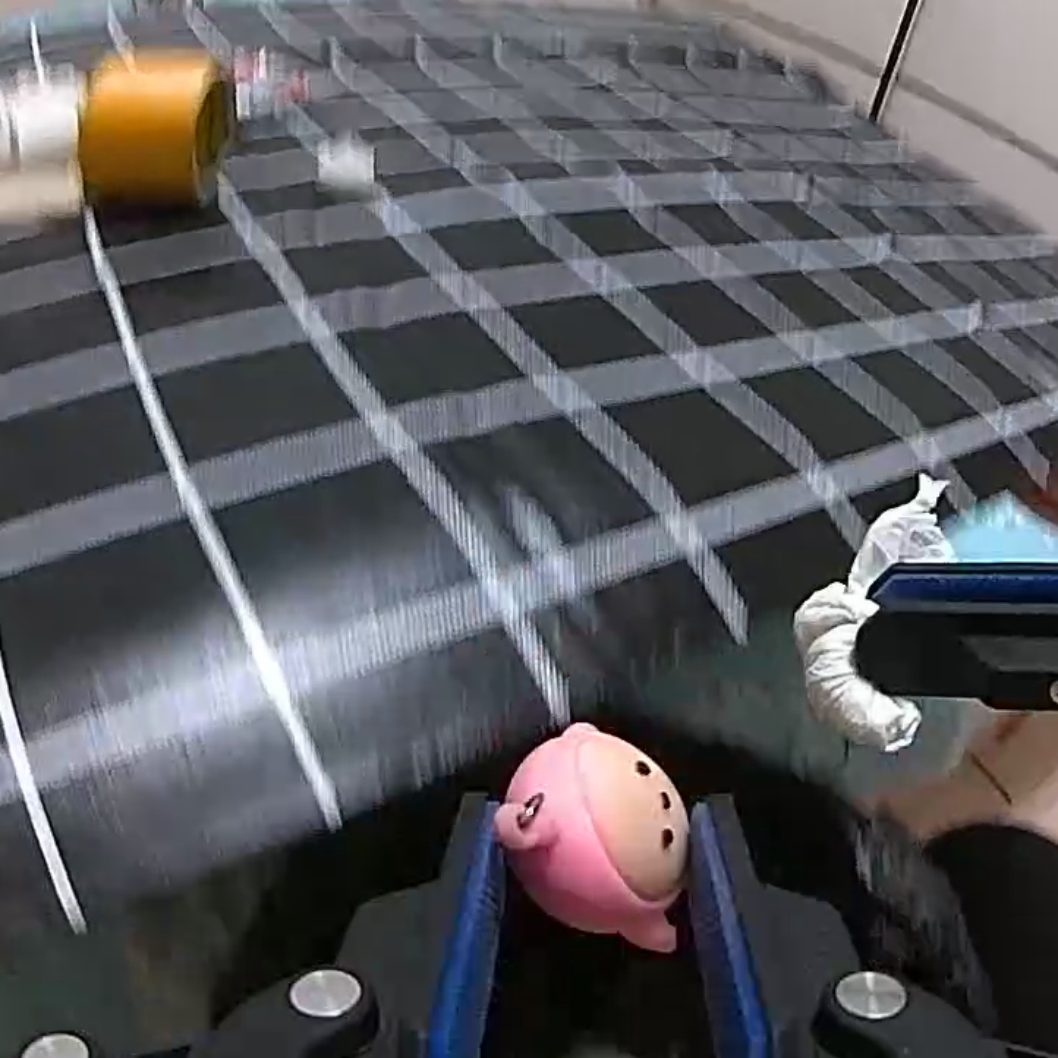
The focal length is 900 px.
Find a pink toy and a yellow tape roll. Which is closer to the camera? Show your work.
Pink toy: pixel (589, 827), depth ≈ 11.2 cm
Yellow tape roll: pixel (158, 112), depth ≈ 22.0 cm
Compare the depths: 11.2 < 22.0
Closer: pink toy
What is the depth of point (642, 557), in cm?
19.3
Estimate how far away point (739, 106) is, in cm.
45.1
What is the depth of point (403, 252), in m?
0.256
